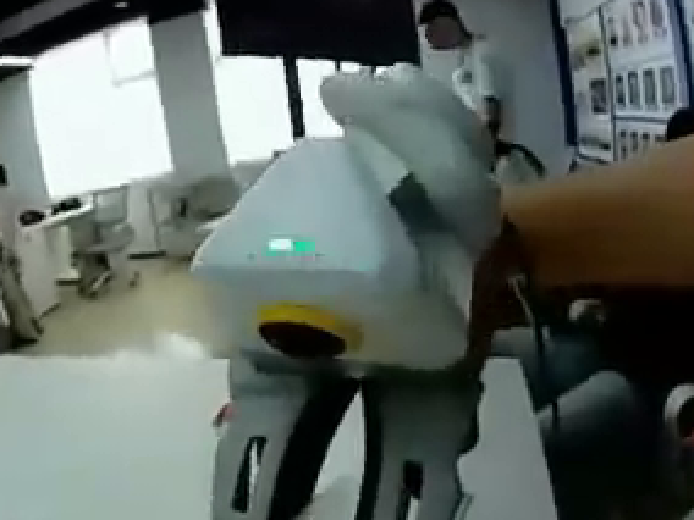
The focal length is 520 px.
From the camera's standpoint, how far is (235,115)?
4.843 metres

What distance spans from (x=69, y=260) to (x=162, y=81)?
6.665 ft

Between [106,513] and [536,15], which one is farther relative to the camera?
[536,15]

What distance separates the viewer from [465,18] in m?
4.250

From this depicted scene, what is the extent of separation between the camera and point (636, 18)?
2340 millimetres

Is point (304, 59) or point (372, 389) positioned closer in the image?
point (372, 389)

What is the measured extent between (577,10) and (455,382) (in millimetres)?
4148

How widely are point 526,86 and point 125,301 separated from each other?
3949 millimetres

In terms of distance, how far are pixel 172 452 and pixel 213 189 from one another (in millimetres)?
4449

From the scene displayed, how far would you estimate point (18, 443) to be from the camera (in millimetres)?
630

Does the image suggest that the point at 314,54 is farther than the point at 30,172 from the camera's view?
No

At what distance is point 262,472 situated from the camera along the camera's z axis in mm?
161

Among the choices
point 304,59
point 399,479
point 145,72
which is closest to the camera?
point 399,479

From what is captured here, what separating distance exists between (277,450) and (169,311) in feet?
12.251

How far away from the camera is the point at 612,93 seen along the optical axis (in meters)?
3.025

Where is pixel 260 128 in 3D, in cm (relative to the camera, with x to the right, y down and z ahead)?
(-79.5, -128.6, 484.7)

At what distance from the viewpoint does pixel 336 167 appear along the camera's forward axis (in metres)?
0.127

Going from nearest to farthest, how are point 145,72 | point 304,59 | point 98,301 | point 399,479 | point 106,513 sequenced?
point 399,479, point 106,513, point 304,59, point 98,301, point 145,72

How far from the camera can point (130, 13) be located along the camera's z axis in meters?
4.599

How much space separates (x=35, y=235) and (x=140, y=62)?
2.147 metres

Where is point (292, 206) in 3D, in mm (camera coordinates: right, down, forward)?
(-13, -13, 122)

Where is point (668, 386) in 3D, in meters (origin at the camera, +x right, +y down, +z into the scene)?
(0.712, 0.235, 0.943)

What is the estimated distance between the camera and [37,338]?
3.277 meters
